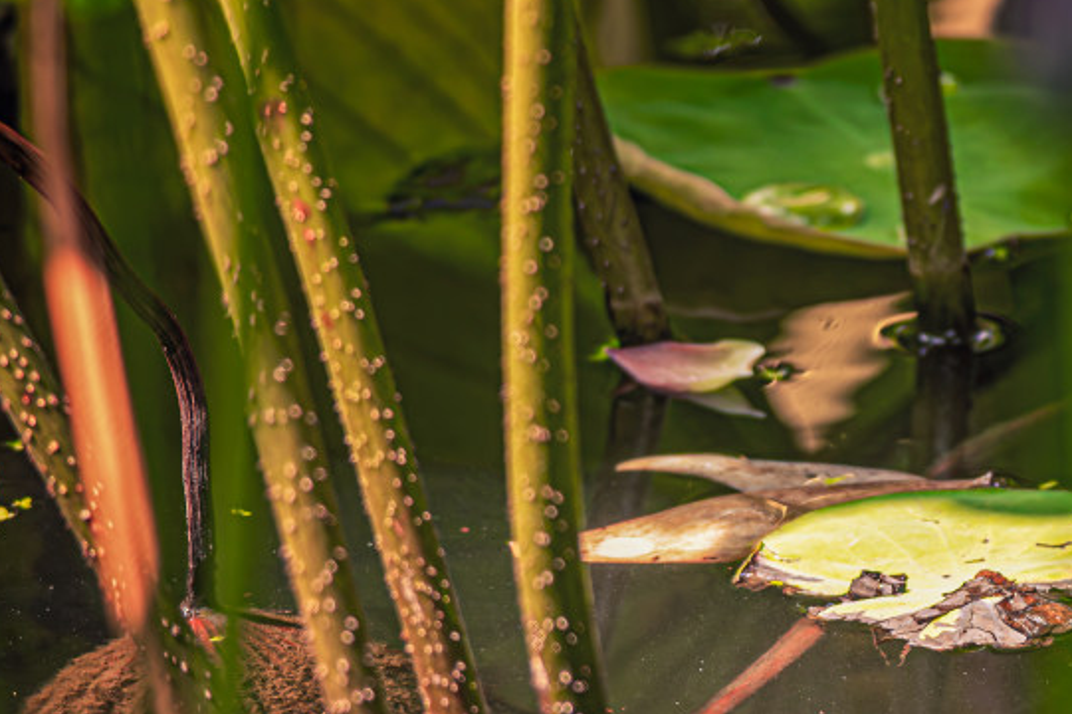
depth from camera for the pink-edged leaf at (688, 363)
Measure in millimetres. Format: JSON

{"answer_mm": 597}

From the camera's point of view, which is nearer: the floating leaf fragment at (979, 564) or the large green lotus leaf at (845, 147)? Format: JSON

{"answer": "floating leaf fragment"}

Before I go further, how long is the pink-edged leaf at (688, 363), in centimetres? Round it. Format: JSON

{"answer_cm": 4}

